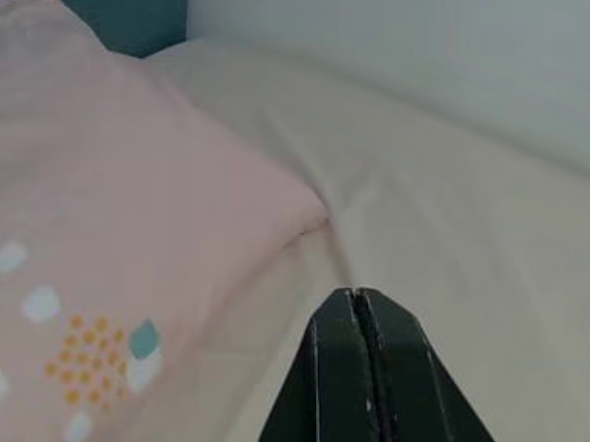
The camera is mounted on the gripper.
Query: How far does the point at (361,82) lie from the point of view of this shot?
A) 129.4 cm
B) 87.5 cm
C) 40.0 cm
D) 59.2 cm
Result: B
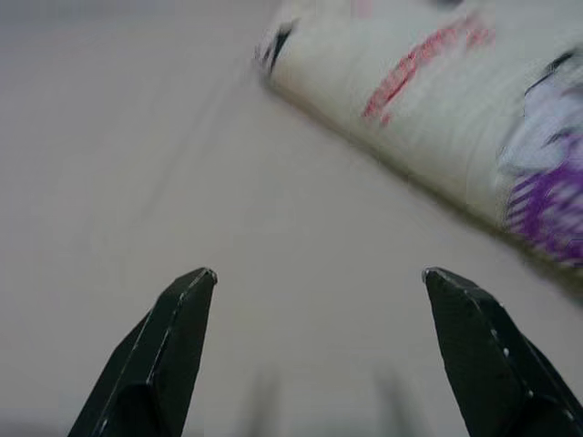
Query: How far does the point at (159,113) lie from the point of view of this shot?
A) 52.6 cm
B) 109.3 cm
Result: A
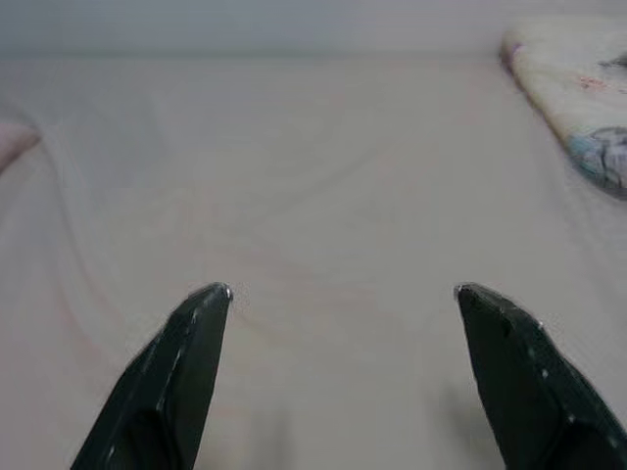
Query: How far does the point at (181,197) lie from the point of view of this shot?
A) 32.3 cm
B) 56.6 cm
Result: B
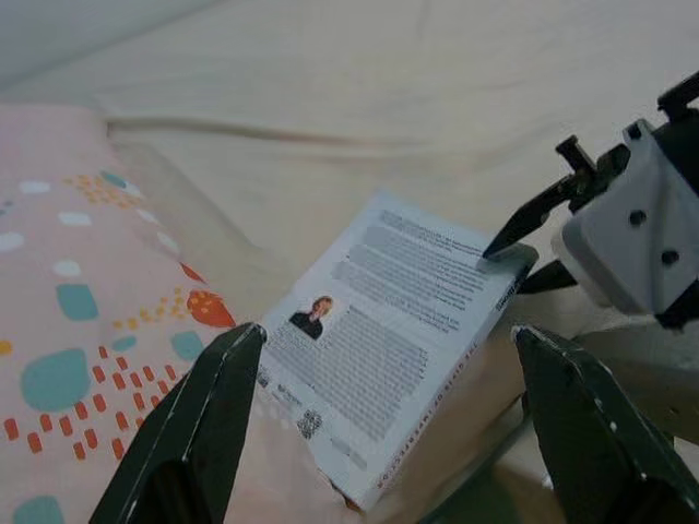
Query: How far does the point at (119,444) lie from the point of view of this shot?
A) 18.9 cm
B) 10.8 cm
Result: A
